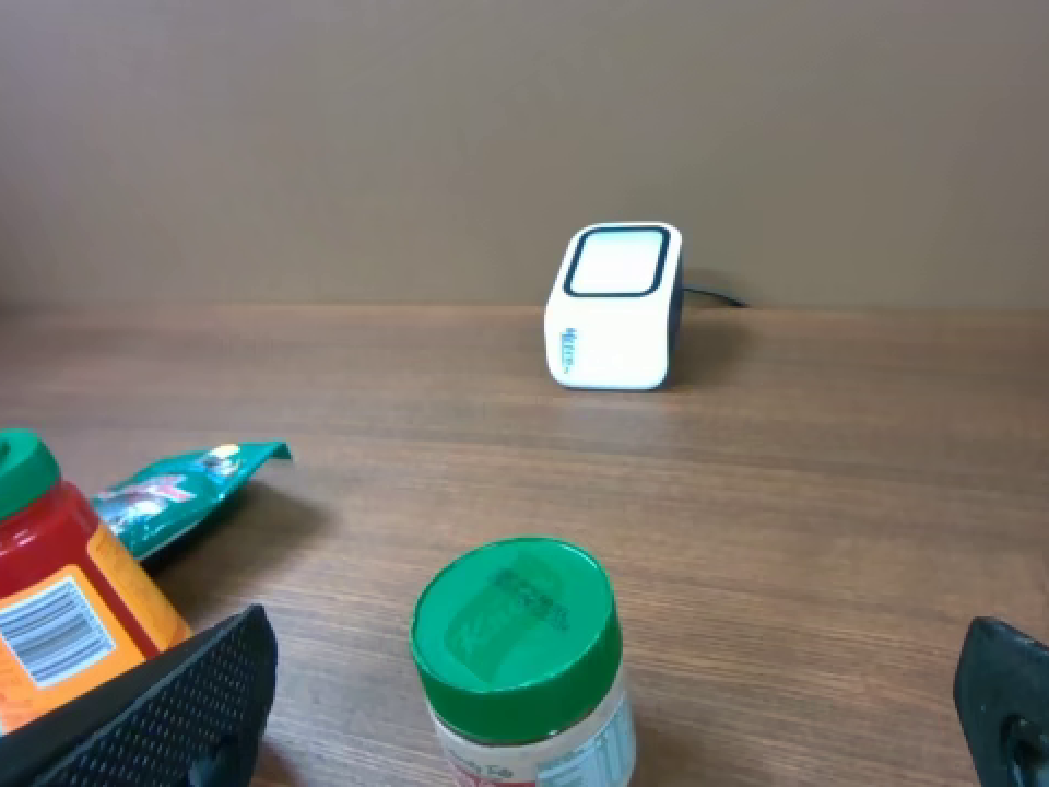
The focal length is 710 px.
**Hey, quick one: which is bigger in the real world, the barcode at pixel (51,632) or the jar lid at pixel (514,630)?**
The jar lid.

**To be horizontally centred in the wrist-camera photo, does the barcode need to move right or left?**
Right.

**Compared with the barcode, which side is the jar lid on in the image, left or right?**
Right.

